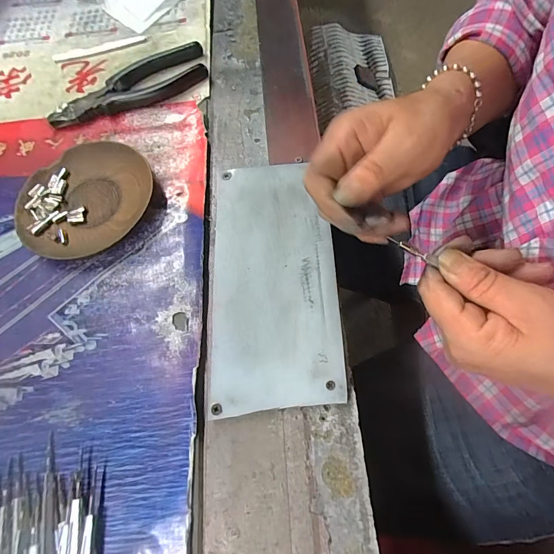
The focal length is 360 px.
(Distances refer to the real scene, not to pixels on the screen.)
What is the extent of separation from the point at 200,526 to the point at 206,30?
460 mm

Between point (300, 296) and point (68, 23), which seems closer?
point (300, 296)

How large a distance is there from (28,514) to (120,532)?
0.059 meters

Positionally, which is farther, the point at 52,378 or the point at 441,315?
the point at 52,378

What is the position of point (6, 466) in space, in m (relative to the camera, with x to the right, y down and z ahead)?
(-0.178, 0.124, 0.254)

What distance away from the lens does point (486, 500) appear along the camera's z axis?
12.64 inches

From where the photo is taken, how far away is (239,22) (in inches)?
15.75

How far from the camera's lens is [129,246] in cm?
30.7

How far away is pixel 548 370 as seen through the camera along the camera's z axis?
181 mm

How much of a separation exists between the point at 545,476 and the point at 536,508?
0.109 feet

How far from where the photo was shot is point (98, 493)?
0.241 meters

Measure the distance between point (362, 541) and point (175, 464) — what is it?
0.124m

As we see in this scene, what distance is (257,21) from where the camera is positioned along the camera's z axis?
15.55 inches

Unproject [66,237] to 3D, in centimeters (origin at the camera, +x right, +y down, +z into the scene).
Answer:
(-17.3, -3.3, 30.5)

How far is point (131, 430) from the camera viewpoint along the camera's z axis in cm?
25.4

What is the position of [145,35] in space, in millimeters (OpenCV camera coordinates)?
(-149, -275, 404)

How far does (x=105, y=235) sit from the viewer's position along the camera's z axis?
303 mm

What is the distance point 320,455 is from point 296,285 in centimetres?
11.5

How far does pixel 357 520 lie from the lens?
219 mm

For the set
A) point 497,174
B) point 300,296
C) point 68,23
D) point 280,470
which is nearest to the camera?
point 280,470

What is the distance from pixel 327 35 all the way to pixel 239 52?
91.5 cm

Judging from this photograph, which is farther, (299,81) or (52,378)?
(299,81)

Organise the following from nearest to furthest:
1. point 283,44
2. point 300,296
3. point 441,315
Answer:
point 441,315 < point 300,296 < point 283,44
